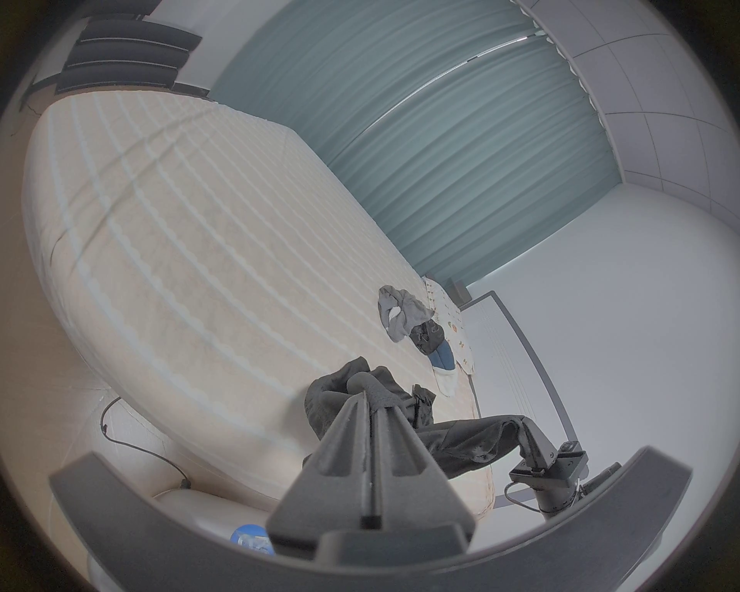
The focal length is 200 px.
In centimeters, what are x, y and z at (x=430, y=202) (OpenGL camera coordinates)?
(51.9, 78.2, -155.9)

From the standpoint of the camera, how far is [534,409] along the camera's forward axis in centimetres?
73.1

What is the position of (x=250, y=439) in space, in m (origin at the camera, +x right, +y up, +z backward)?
(-0.158, -0.191, -0.206)

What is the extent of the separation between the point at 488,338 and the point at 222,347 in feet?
4.837

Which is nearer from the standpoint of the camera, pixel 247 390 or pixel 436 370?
pixel 247 390

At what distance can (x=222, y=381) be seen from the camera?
21.9cm

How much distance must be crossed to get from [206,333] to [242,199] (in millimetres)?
350

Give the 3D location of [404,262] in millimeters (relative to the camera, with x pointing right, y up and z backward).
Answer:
(261, 241, -1431)

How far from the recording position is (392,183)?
1.517m

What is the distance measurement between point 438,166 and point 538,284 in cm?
122.1

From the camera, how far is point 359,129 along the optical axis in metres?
1.309

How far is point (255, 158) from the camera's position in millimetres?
545

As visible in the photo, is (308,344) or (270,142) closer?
(308,344)

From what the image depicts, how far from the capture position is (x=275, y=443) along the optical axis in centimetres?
22.7

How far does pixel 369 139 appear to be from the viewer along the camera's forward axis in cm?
134.7

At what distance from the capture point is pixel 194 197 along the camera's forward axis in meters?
0.297

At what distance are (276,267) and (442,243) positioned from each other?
164.2 cm

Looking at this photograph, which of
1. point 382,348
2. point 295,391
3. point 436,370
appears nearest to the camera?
point 295,391

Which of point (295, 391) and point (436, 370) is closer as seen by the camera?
point (295, 391)

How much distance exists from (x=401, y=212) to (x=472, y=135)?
88.3 centimetres

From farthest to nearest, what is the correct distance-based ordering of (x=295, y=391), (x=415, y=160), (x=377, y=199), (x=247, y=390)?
1. (x=377, y=199)
2. (x=415, y=160)
3. (x=295, y=391)
4. (x=247, y=390)

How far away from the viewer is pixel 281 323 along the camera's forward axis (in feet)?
1.151

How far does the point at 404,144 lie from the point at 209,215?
1570 mm
